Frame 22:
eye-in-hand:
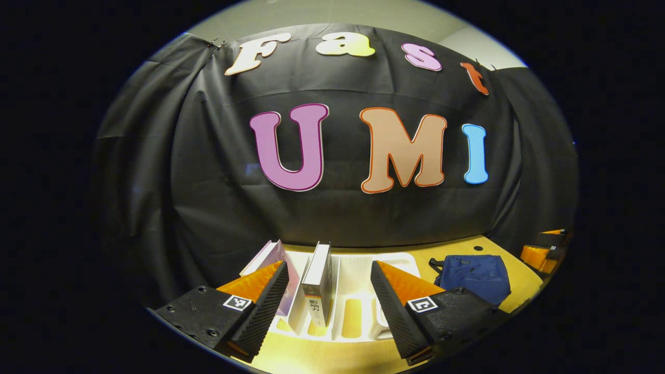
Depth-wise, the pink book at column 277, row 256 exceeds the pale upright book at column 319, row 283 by 107 mm.
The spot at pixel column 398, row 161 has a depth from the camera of 484 mm.
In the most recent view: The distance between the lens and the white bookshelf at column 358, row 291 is 390 mm.
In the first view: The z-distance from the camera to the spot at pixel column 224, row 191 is 549 mm.
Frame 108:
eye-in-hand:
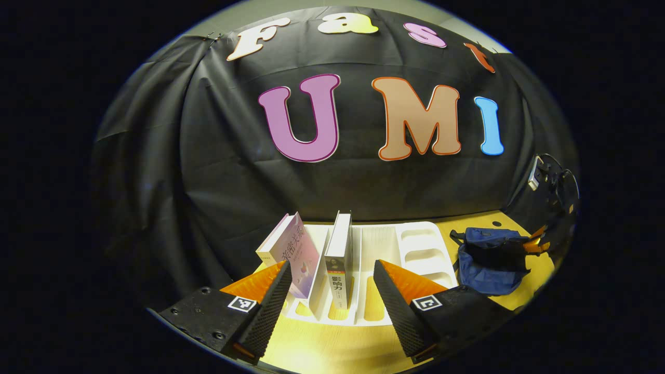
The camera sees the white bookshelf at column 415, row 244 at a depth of 291 mm.
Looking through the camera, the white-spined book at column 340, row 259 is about 216 mm away.
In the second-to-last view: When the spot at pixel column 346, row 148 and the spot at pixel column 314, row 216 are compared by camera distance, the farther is the spot at pixel column 314, row 216.
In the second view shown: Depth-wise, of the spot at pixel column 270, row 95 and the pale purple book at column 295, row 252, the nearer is the pale purple book at column 295, row 252.
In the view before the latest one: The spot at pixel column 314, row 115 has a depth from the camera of 404 mm.
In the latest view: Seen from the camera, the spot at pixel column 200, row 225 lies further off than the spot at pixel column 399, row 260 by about 233 mm.
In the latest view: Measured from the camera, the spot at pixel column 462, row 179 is 496 mm away.
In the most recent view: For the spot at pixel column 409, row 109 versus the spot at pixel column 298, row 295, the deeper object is the spot at pixel column 409, row 109.
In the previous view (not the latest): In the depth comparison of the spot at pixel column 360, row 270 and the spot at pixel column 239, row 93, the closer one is the spot at pixel column 360, row 270.
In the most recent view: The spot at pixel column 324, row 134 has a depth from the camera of 455 mm.
